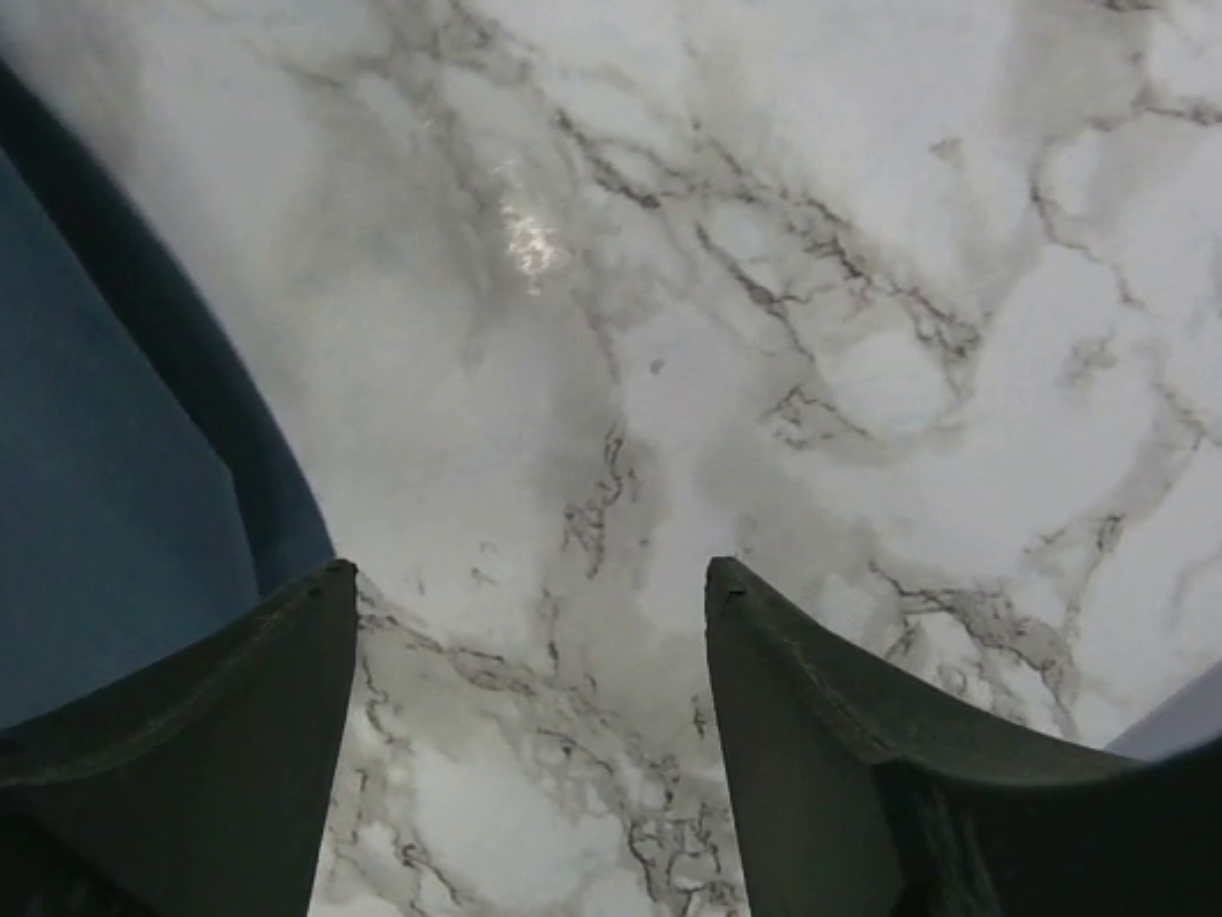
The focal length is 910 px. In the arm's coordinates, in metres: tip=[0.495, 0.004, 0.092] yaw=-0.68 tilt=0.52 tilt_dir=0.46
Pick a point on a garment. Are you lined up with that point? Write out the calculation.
Garment: at (63, 488)
Going straight down, the gripper lands at: (466, 424)
Error right in the picture ≈ -0.087 m
Error up in the picture ≈ -0.004 m
Picture right, in the arm's axes = (cos(yaw), sin(yaw)) = (cos(-0.68), sin(-0.68)) = (0.778, -0.629)
Picture up, in the arm's axes = (-sin(yaw), cos(yaw)) = (0.629, 0.778)
Move = error right * picture right + error up * picture up = -0.087 * (0.778, -0.629) + (-0.004) * (0.629, 0.778) = (-0.070, 0.052) m
Target = tip + move = (0.495, 0.004) + (-0.070, 0.052) = (0.425, 0.056) m
Distance to move = sqrt((-0.070)^2 + 0.052^2) = 0.087 m
Lined up (within 0.02 m)? 0.087 >= 0.02, so no
